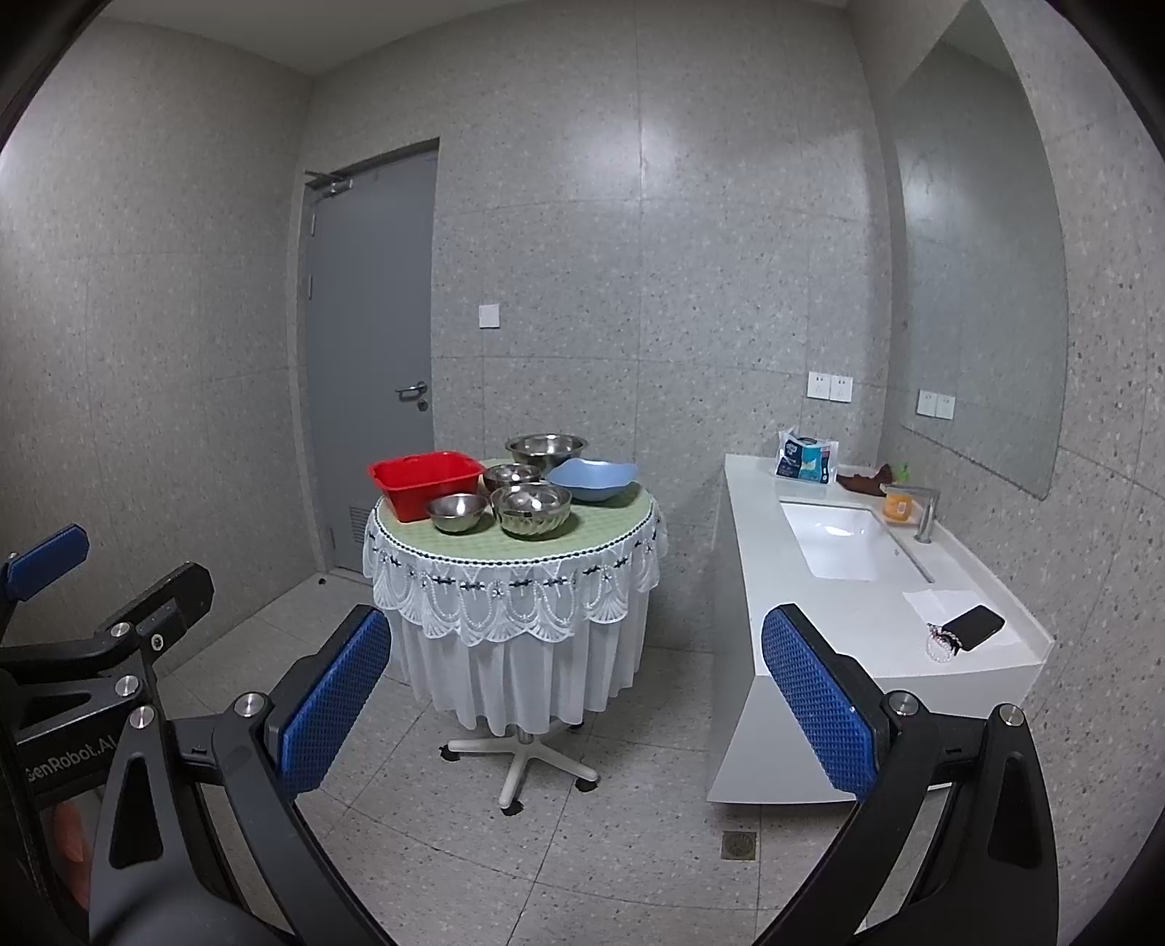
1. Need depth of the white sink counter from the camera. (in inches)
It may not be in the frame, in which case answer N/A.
31.6
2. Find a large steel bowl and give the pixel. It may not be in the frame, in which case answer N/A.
(547, 450)
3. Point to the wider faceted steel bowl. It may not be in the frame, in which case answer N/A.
(532, 510)
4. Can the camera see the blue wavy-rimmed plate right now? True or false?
true
